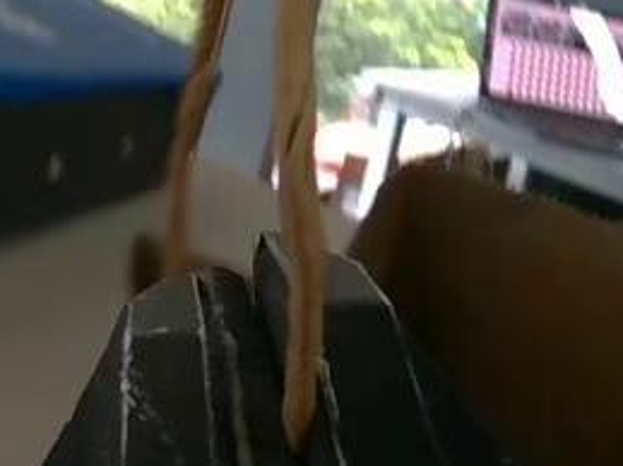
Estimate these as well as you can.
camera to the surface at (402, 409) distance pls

Roughly 6.7 centimeters.

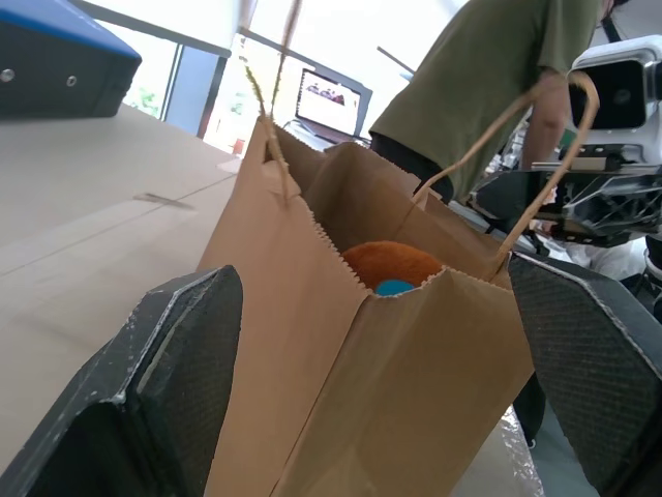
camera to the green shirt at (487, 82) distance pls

Roughly 91.8 centimeters.

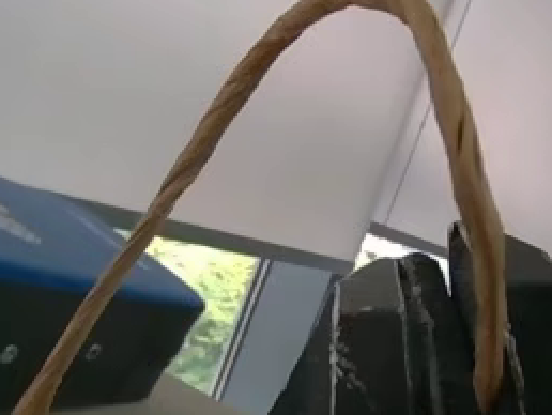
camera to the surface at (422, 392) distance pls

Roughly 6.4 centimeters.

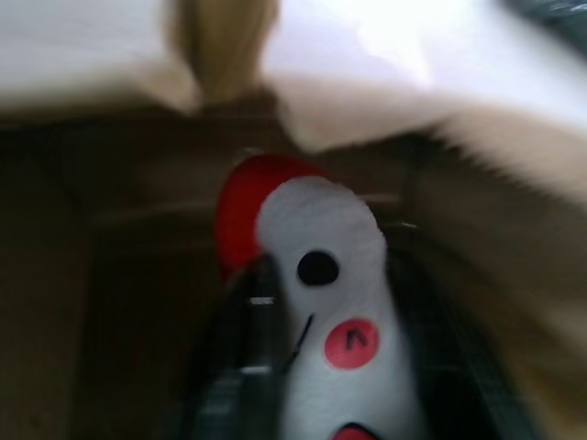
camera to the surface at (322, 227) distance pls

Roughly 8.8 centimeters.

